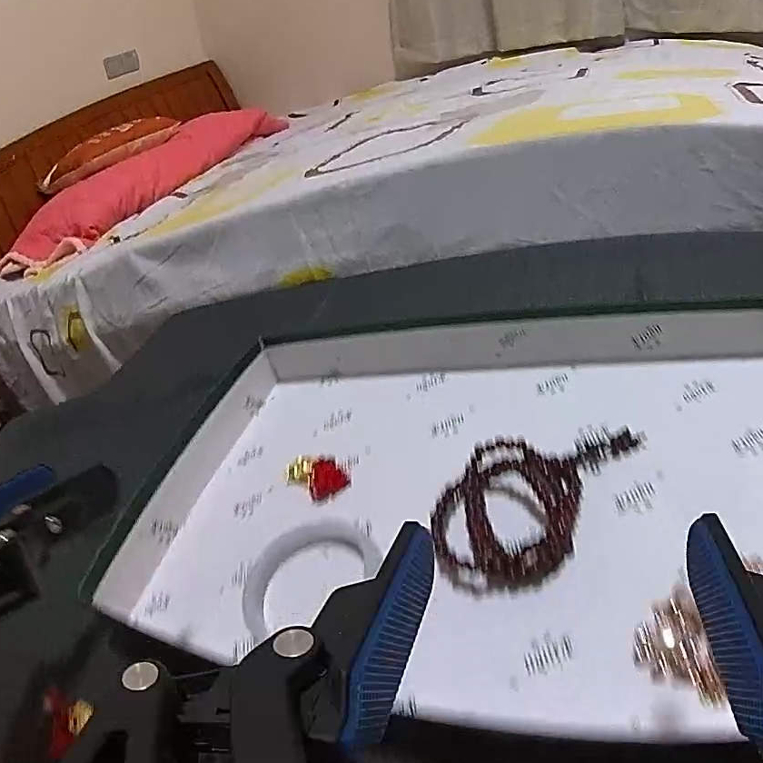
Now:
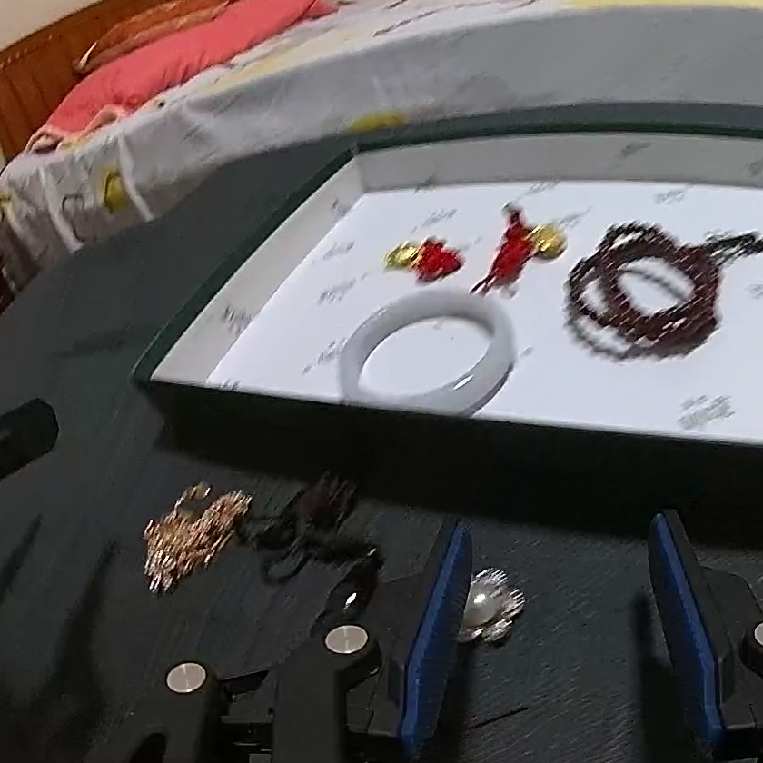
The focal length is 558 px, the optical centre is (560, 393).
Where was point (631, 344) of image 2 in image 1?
[489, 579]
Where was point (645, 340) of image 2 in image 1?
[501, 574]
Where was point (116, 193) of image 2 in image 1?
[78, 333]
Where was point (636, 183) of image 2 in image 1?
[520, 369]
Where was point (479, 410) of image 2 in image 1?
hidden
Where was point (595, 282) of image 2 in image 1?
[459, 512]
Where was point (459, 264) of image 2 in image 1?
[347, 481]
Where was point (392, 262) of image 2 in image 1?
[292, 477]
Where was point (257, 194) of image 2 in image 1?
[191, 369]
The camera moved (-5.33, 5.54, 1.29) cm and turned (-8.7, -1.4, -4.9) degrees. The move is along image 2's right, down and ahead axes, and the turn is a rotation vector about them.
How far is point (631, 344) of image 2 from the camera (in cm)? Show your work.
In image 1: (489, 579)
Lens distortion: too large to triangulate
Estimated depth ~ 20.4 cm
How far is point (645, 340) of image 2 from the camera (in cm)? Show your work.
In image 1: (501, 574)
Lens distortion: small
With the camera's turn undone = (501, 574) rotated by (8.7, 1.4, 4.9) degrees = (505, 479)
Shift in x = 505 - 645 = -140 px
Pixels from centre = 505 - 560 = -55 px
Depth = (focal length * move right - pixels from centre * move ahead) / shift = (558 * (-5.33) - (-55) * 1.29) / (-140) = (-2974.14 - (-70.95)) / (-140) = -2903.19 / (-140) = 20.7 cm
